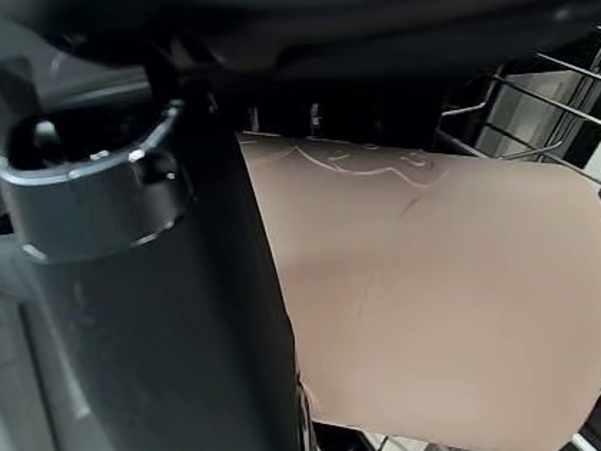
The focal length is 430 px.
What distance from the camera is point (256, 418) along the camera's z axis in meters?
0.072

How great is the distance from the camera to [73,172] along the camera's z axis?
2.08 inches

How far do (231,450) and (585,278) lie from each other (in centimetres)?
8.6

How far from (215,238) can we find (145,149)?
0.052 feet

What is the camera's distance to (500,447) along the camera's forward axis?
0.350 ft

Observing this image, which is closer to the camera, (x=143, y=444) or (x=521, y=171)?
(x=143, y=444)

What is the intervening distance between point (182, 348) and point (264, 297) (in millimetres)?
15

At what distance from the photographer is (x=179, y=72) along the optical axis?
0.062 meters

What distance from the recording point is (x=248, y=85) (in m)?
0.064

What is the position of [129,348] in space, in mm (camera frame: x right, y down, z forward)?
(-25, 18, 63)

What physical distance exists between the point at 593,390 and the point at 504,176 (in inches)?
2.16

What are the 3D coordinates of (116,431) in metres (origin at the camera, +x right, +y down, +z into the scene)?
(-0.030, 0.034, 0.070)

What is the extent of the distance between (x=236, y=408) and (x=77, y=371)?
2.5 centimetres

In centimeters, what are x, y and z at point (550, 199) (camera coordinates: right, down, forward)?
(5.7, -0.6, 10.1)

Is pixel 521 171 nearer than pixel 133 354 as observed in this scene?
No

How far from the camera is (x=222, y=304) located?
6.4cm

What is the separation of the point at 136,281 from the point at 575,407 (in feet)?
0.344

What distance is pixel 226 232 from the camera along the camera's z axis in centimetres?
6.4

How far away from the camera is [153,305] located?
0.061 m

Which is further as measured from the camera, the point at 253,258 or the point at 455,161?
the point at 455,161

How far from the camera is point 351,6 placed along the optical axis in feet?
0.168
